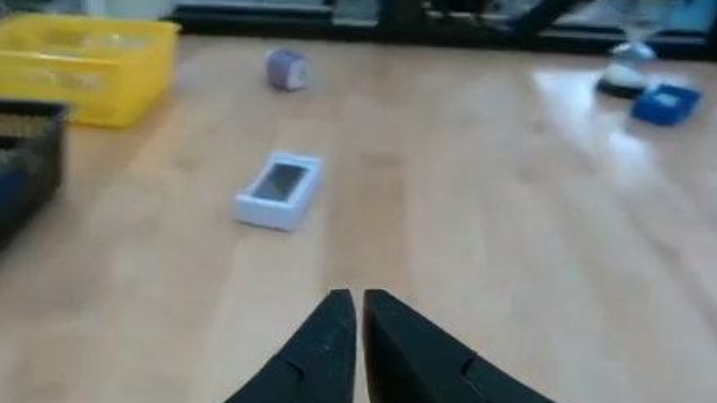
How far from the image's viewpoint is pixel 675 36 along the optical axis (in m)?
0.651

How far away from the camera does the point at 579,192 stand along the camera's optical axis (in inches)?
14.38

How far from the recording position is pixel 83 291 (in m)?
0.245

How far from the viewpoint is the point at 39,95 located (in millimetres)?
387

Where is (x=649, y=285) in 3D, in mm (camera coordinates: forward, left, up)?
(288, -151, -44)

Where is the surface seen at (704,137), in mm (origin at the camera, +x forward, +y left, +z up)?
(460, -281, 52)

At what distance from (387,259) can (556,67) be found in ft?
1.328

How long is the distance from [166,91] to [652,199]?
39.3cm

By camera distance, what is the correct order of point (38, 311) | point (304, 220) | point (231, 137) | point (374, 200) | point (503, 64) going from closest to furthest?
point (38, 311) → point (304, 220) → point (374, 200) → point (231, 137) → point (503, 64)

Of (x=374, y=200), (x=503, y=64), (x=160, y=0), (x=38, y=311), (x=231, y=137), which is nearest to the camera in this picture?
(x=38, y=311)

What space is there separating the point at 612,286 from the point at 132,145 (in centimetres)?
32.2

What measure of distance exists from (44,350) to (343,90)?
0.350m

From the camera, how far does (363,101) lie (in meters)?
0.475

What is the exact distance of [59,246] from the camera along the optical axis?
0.893 feet

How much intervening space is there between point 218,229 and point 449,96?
0.930ft

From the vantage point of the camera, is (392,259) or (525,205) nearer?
(392,259)

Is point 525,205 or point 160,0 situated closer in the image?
point 525,205

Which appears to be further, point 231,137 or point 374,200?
point 231,137

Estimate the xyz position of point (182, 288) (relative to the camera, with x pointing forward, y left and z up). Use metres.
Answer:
(0.253, 0.087, -0.043)

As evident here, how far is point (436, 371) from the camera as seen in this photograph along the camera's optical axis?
7.1 cm

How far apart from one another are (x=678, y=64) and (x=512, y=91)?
0.807 feet

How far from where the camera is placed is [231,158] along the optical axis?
0.370m

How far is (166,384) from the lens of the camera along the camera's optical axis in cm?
20.5
